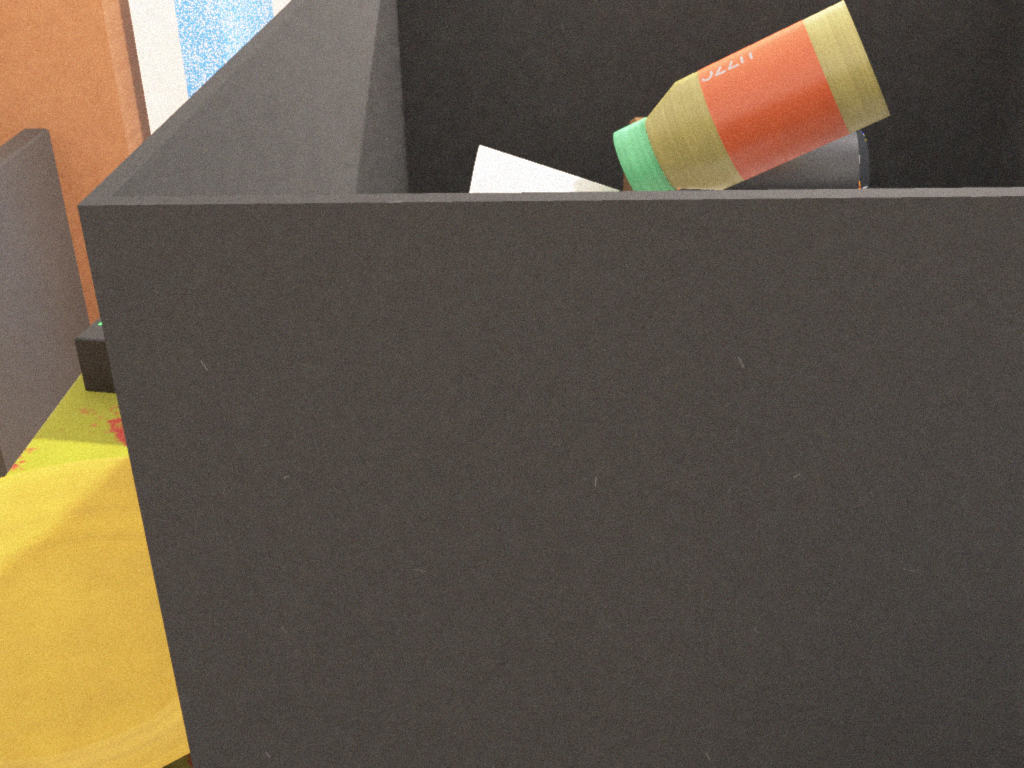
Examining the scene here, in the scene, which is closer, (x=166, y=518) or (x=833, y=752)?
(x=166, y=518)

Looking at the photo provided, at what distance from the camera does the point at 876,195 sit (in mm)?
180

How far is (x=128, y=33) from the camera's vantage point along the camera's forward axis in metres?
1.888

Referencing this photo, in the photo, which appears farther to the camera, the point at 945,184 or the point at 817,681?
the point at 945,184

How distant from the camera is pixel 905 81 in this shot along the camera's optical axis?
562 millimetres

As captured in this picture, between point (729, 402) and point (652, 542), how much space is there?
0.032 meters

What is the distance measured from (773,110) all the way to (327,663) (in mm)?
268

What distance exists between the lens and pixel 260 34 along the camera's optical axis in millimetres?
297

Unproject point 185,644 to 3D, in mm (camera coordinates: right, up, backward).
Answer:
(-64, -51, -226)

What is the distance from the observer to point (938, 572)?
213mm

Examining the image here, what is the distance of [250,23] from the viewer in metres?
1.963

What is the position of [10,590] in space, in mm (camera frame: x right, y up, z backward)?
(-192, -79, -444)

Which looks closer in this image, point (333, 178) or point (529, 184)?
point (333, 178)

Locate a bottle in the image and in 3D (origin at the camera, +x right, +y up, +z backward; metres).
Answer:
(756, 109), at (0.086, 0.097, -0.409)

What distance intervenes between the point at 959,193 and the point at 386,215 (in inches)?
3.53

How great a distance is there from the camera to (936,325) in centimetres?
19.0

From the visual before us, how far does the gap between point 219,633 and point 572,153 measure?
1.326ft

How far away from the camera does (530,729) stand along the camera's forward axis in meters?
0.234
